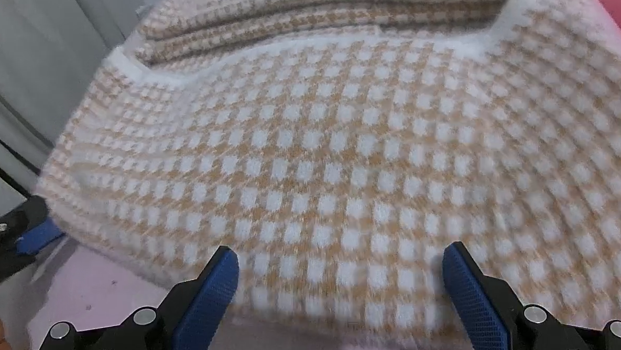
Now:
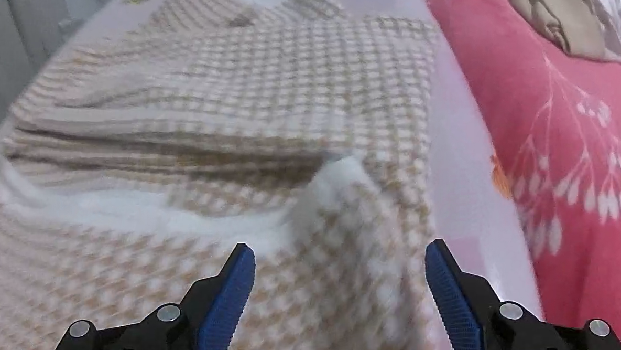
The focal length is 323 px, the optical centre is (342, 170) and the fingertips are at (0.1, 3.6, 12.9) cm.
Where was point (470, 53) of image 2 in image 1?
[617, 3]
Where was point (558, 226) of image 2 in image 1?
out of view
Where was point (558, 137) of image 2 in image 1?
out of view
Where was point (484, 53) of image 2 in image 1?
out of view
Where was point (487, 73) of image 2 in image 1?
out of view
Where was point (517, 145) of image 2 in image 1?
out of view
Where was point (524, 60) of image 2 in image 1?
out of view
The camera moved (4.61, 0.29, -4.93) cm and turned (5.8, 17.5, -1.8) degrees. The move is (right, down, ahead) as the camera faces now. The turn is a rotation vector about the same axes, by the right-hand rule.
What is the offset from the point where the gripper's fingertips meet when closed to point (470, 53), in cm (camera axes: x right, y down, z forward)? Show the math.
Match in image 1: (617, 3)
Lens distortion: too large to triangulate
Estimated depth ≈ 30.1 cm
Right of the camera ≈ 13.3 cm
Down from the camera ≈ -12.1 cm
From the fingertips = (right, down, depth) − fingertips = (13.3, -12.1, 30.1) − (0.1, 3.6, 12.9) = (13.2, -15.7, 17.2) cm
Would closing now pinch that exact spot? no
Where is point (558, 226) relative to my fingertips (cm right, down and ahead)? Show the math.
Match in image 1: out of view, so can't triangulate
Estimated depth ≈ 18.1 cm
Right of the camera ≈ 14.6 cm
Down from the camera ≈ 3.8 cm
From the fingertips = (right, down, depth) − fingertips = (14.6, 3.8, 18.1) − (0.1, 3.6, 12.9) = (14.5, 0.2, 5.2) cm
Would closing now pinch that exact spot? no
